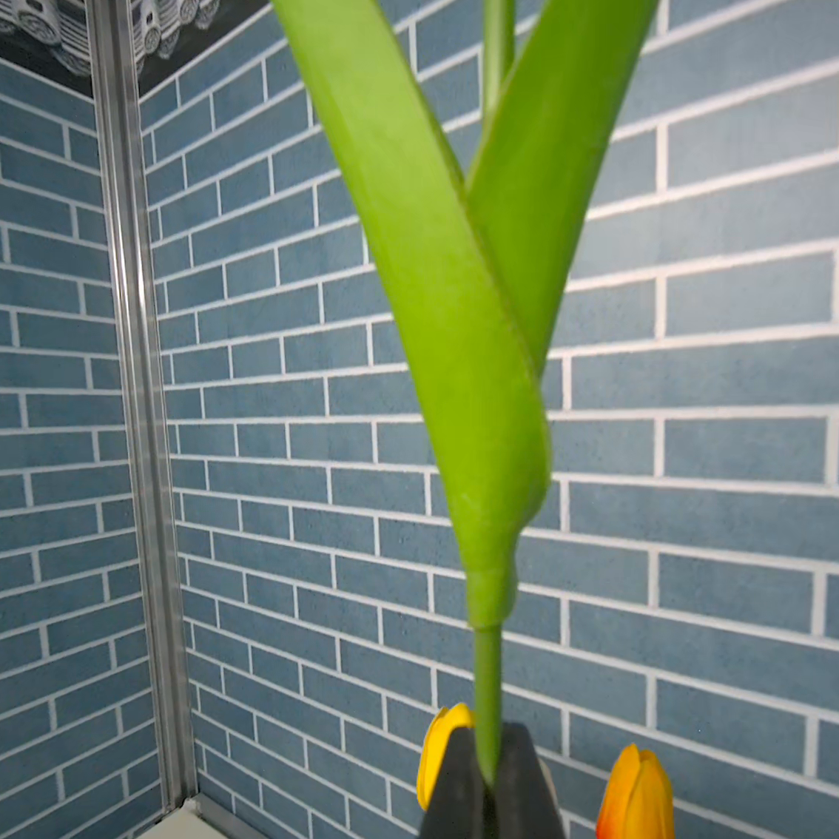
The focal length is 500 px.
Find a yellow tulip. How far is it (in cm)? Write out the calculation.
Pixel: (635, 830)
Edge pixels: (599, 814), (672, 814)
Apparent size = 672 - 599 = 73 px
Physical size: about 3.3 cm
Depth = focal length * physical size / apparent size = 500 * 3.3 / 73 = 22.6 cm
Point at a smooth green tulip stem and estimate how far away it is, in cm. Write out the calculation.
Pixel: (487, 636)
Edge pixels: (487, 628), (487, 787)
Apparent size = 787 - 628 = 159 px
Physical size: about 2.5 cm
Depth = focal length * physical size / apparent size = 500 * 2.5 / 159 = 7.9 cm
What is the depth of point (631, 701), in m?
0.351
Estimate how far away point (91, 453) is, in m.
0.596
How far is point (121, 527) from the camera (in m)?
0.625
